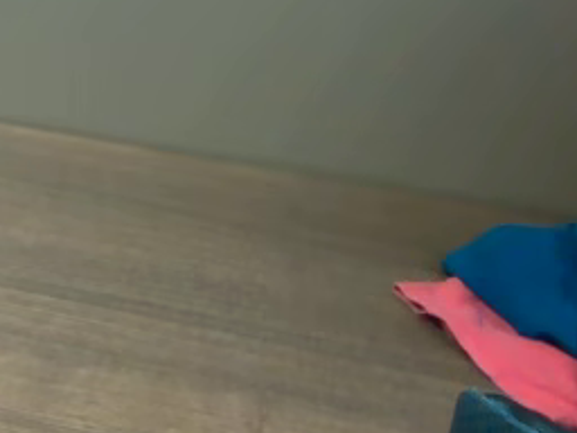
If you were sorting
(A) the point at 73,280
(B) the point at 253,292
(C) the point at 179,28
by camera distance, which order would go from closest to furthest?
1. (A) the point at 73,280
2. (B) the point at 253,292
3. (C) the point at 179,28

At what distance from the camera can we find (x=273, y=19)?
1.870 feet

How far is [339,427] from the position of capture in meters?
0.392

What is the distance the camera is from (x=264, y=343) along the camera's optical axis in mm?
432

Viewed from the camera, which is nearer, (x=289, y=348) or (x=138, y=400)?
(x=138, y=400)

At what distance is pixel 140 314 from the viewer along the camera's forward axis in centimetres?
42.1

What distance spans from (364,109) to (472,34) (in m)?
0.097

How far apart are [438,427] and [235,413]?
0.353 ft

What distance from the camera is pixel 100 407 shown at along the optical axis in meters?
0.352

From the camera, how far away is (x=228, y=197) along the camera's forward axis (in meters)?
0.576

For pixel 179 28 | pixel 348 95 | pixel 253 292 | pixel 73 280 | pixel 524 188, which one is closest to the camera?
pixel 73 280

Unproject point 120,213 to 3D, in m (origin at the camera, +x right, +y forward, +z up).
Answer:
(-0.120, 0.513, 0.002)

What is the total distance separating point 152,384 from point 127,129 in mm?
287

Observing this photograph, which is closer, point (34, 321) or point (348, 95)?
point (34, 321)

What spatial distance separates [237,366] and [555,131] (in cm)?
37.2

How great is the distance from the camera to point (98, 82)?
1.902 ft

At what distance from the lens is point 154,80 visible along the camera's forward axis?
585 mm

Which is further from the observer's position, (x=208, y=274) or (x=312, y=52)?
(x=312, y=52)

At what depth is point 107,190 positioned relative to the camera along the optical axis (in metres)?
0.534

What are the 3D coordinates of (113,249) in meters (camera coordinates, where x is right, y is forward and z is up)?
(-0.114, 0.471, -0.022)

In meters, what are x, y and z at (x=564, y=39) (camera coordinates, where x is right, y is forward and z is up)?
(0.204, 0.609, 0.136)

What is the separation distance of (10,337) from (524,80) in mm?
445

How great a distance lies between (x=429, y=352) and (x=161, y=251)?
17.3 centimetres
